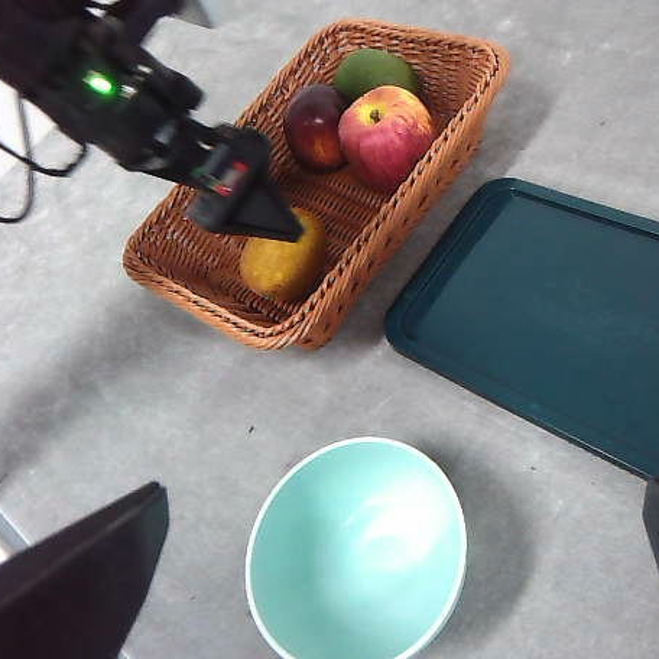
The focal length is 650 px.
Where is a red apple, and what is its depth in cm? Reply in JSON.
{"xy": [383, 133], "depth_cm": 46.1}
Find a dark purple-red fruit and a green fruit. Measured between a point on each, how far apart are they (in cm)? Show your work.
Dark purple-red fruit: pixel (315, 126), depth ~ 50.7 cm
Green fruit: pixel (376, 70), depth ~ 51.1 cm
Gap across the image ~ 6.5 cm
Depth gap = 51.1 - 50.7 = 0.4 cm
Total distance = sqrt(gap across the image**2 + depth gap**2) = sqrt(6.5**2 + 0.4**2) = 6.5 cm
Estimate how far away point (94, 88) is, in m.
0.33
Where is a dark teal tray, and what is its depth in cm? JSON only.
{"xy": [640, 340], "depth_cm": 40.2}
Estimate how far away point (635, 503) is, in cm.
35.8
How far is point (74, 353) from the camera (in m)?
0.55
